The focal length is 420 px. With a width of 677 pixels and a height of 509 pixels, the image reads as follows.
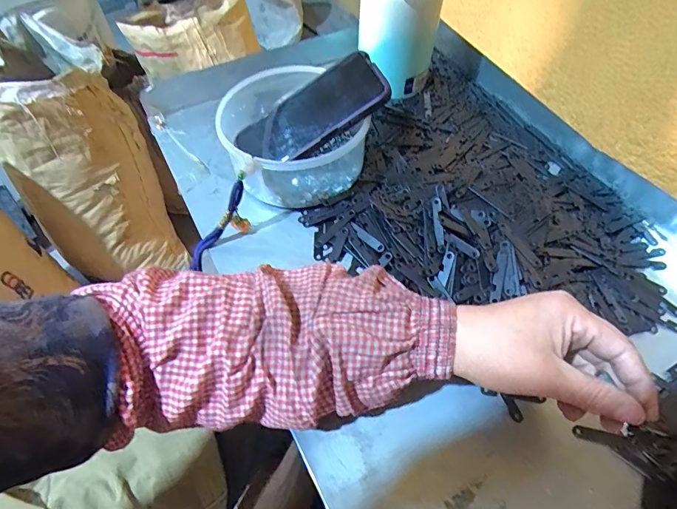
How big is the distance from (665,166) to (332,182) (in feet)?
3.53

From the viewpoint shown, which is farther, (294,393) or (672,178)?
(672,178)

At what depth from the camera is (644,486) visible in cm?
29.3

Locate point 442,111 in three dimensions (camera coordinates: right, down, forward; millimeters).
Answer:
(129, -177, 523)

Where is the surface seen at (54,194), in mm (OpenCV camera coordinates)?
(-666, -141, 989)

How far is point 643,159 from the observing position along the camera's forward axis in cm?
112.9

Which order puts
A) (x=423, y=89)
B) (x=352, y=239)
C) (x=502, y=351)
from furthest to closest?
(x=423, y=89)
(x=352, y=239)
(x=502, y=351)

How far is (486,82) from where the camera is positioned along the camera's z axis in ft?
1.74

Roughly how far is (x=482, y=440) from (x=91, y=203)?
1.06m

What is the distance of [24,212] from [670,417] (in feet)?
5.46

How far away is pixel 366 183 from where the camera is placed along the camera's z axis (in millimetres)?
442

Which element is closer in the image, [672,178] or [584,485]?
[584,485]

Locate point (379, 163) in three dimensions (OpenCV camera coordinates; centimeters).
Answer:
(4.4, -9.8, 45.7)

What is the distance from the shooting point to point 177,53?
1.06 metres

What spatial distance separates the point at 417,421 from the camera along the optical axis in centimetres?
31.7

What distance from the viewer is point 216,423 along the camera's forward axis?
29.3cm

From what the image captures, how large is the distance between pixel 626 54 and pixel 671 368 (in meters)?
1.05

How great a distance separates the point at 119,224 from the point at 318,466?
39.87 inches

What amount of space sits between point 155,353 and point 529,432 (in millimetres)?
274

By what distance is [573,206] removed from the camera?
424 mm

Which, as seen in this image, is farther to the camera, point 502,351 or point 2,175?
point 2,175

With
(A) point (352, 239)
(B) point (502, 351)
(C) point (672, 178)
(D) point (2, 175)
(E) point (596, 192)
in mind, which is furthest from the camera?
(D) point (2, 175)

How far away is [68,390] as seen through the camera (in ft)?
0.77
